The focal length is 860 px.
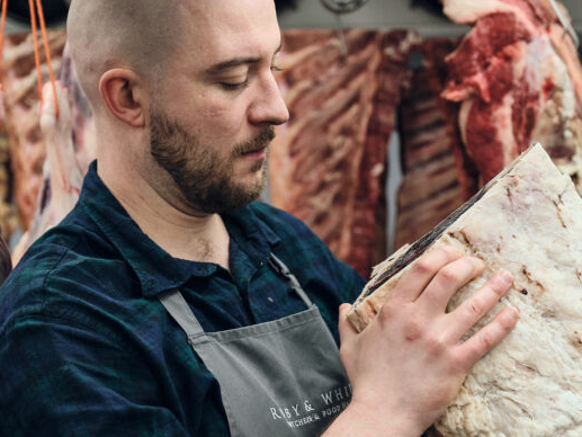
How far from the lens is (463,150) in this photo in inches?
88.0

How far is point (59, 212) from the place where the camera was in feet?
5.57

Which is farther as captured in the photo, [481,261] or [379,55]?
[379,55]

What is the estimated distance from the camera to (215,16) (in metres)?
1.23

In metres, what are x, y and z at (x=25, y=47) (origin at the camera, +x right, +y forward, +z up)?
(-0.74, 2.41, 0.47)

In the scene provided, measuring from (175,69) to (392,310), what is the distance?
46 cm

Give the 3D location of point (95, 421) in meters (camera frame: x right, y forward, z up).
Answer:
(-0.24, 1.04, -0.25)

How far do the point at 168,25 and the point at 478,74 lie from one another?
3.51ft

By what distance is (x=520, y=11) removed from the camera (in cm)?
206

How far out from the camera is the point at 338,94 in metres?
2.42

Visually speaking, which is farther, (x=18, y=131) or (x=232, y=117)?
(x=18, y=131)

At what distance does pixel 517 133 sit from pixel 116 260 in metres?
1.15

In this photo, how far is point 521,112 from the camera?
203cm

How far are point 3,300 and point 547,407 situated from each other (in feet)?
2.44

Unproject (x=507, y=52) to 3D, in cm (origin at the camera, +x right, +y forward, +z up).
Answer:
(51, 206, 39)

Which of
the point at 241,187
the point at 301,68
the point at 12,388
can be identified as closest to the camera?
the point at 12,388

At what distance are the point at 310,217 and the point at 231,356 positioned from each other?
119cm

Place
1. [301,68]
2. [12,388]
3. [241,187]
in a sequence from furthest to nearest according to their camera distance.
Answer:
[301,68] → [241,187] → [12,388]

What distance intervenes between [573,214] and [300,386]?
0.49 m

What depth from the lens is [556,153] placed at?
1.98m

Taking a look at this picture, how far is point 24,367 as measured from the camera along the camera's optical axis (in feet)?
3.53

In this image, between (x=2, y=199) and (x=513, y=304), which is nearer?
(x=513, y=304)

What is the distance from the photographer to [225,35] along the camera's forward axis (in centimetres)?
123
